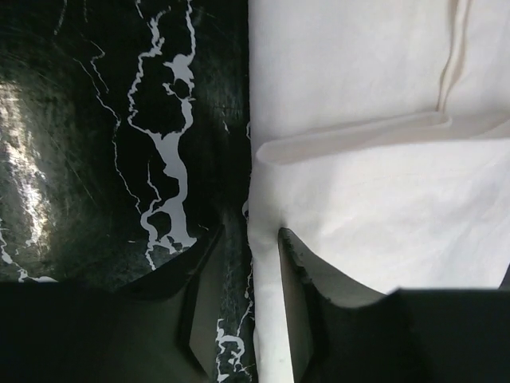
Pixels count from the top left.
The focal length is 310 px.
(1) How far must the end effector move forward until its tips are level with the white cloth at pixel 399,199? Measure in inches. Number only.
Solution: 0.9
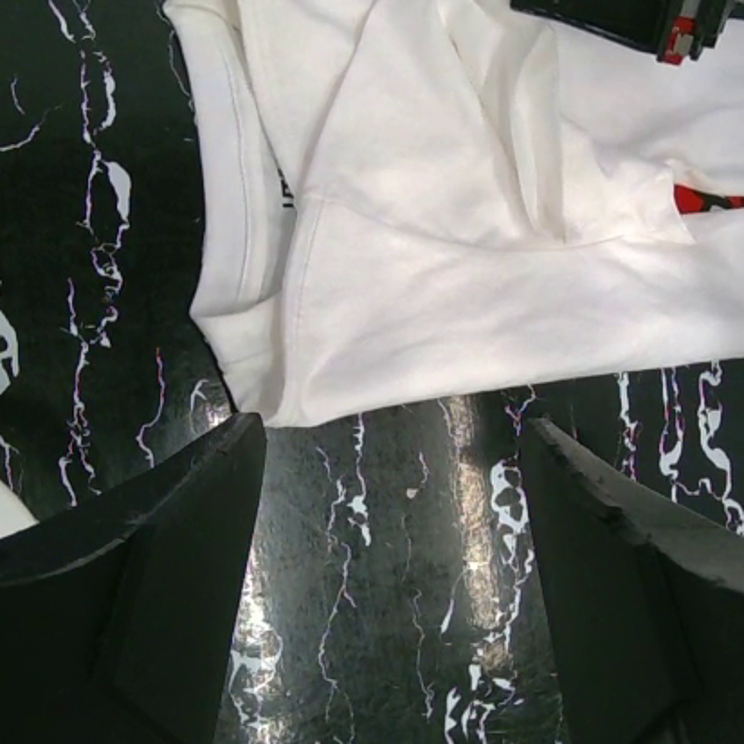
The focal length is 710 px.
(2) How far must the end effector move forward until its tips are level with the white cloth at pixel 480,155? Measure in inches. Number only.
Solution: 9.9
